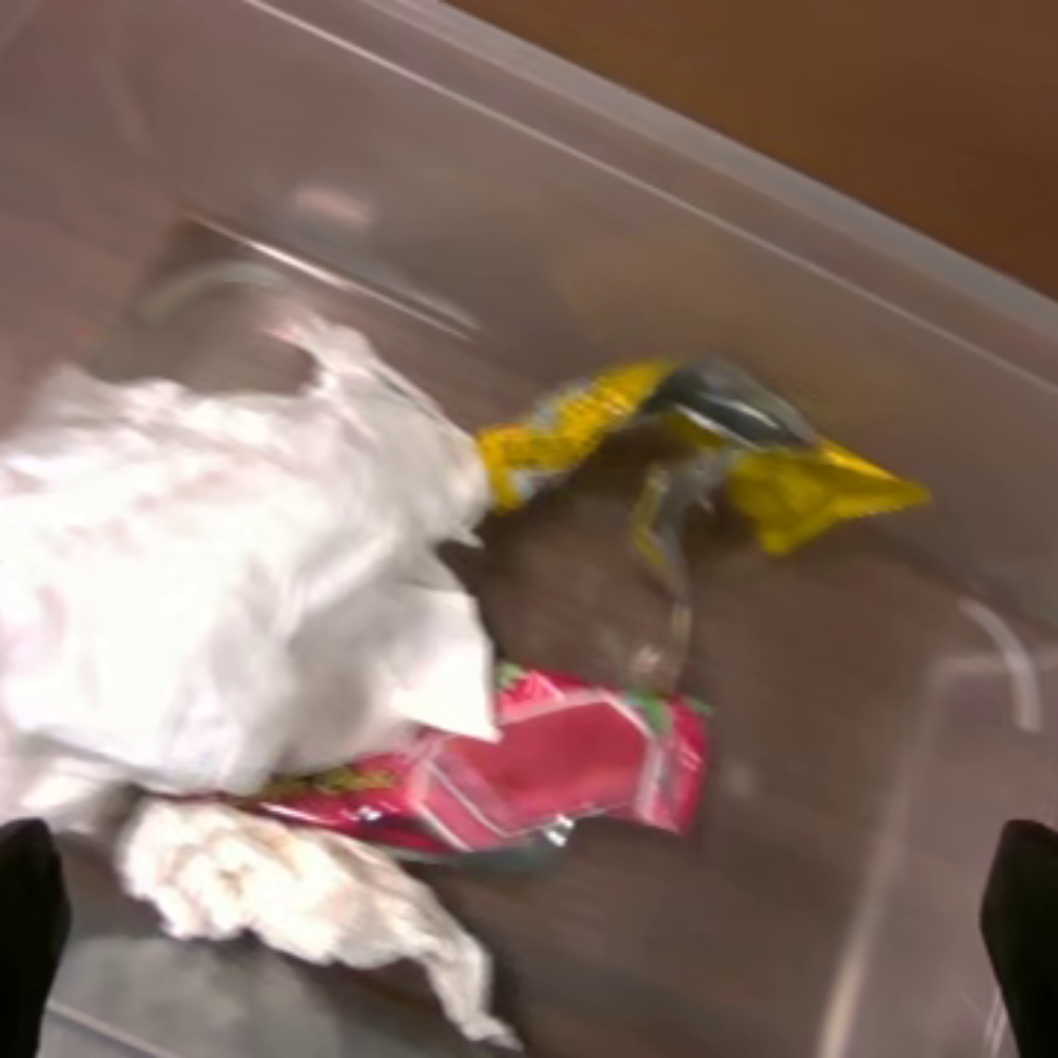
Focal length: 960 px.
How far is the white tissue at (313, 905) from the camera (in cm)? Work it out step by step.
Actual size ≈ 8.1 cm
Edge pixels: (124, 840), (488, 966)
Size in the image = √((488 - 124)² + (966 - 840)²) = 385 px
Depth = focal length · actual size / size in the image = 960 · 8.1 / 385 = 20.2 cm
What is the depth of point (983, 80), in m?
0.33
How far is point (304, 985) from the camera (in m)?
0.22
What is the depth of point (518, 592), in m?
0.26
